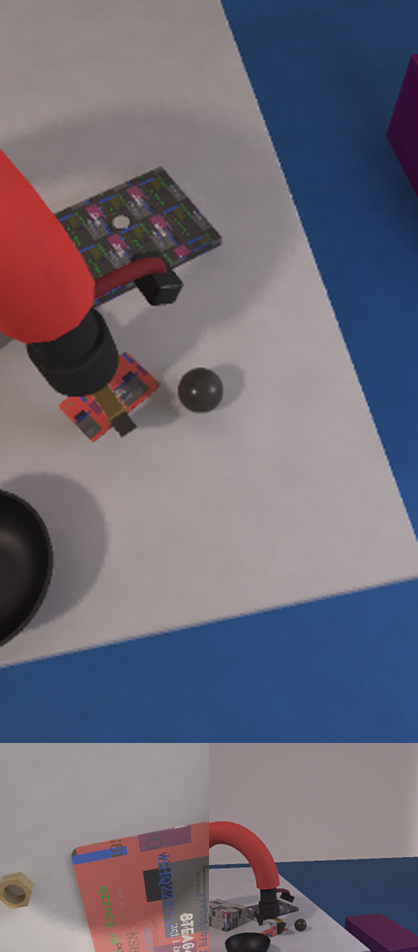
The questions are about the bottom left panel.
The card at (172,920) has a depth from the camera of 101 mm.
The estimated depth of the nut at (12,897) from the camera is 92 mm.
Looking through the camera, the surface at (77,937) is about 102 mm away.
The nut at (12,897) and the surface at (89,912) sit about 25 mm from each other.
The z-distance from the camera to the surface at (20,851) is 89 mm.
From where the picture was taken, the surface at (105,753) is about 81 mm away.
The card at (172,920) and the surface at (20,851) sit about 55 mm from each other.
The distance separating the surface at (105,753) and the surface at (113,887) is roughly 39 mm.
